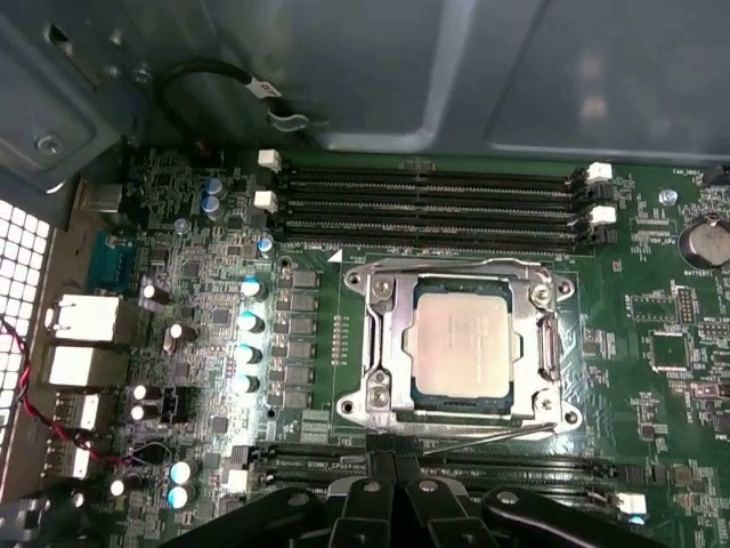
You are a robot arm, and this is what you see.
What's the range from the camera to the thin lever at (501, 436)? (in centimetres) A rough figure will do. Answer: It's 19 cm away.
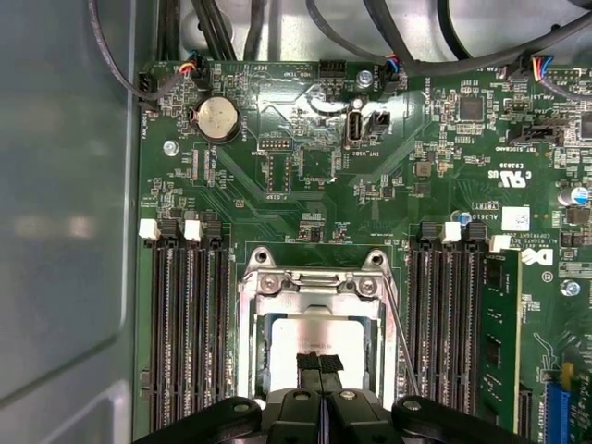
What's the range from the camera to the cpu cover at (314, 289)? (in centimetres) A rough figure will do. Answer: It's 17 cm away.
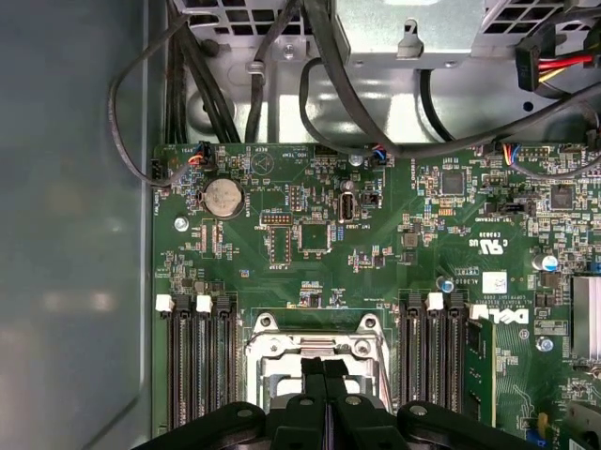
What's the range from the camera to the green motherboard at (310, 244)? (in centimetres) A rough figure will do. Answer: It's 20 cm away.
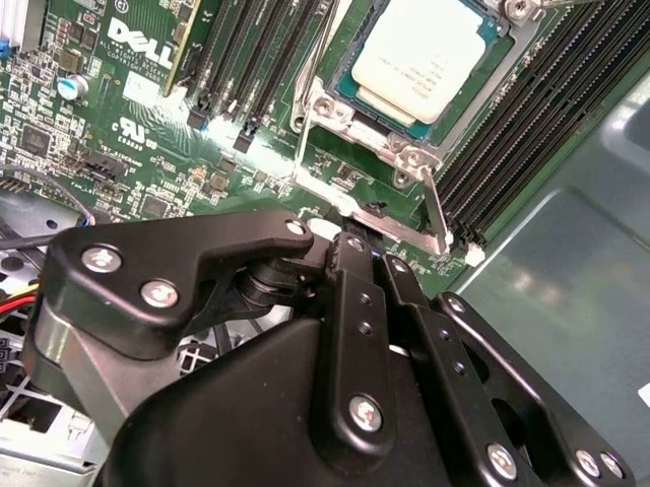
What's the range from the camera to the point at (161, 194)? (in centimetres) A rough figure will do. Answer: It's 20 cm away.
